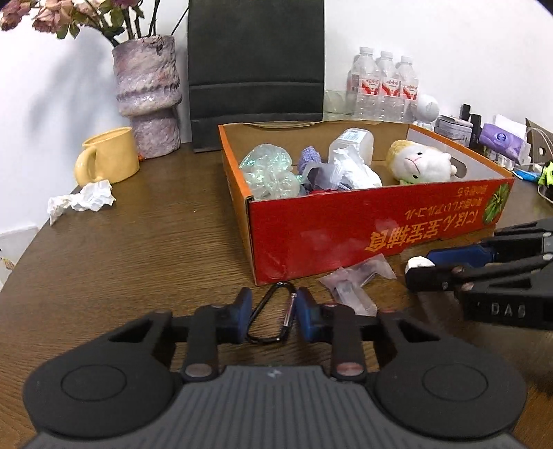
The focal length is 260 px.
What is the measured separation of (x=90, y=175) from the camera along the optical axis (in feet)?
0.998

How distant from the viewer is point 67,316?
5.85 inches

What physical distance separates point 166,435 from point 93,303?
18.0 cm

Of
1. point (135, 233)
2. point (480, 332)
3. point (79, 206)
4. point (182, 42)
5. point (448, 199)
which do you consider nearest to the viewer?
point (480, 332)

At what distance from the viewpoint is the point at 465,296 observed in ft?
0.336

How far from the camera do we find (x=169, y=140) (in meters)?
0.451

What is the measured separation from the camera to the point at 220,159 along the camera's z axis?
412mm

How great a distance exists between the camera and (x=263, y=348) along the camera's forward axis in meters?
0.143

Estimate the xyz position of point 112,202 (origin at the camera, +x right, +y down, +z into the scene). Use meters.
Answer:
(-0.204, -0.036, 0.276)

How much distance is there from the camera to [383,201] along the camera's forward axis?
0.165 metres

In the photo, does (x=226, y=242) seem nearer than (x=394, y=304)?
No

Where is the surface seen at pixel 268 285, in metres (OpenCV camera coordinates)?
(-0.005, 0.040, 0.185)

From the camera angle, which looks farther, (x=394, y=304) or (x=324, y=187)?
(x=324, y=187)

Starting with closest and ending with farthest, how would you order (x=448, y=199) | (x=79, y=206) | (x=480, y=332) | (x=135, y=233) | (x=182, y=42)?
(x=480, y=332) < (x=448, y=199) < (x=135, y=233) < (x=79, y=206) < (x=182, y=42)

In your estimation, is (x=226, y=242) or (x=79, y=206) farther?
(x=79, y=206)

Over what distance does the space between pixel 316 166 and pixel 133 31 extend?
16.29 inches

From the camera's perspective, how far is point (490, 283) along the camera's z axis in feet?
0.308

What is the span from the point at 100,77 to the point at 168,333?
618 mm

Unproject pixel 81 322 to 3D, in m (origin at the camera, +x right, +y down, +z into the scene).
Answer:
(-0.148, 0.070, 0.147)

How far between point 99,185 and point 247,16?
0.381 m

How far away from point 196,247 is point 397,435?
21.2 cm

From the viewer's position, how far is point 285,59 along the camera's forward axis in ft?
1.298

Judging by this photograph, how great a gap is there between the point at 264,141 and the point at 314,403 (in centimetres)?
34.1
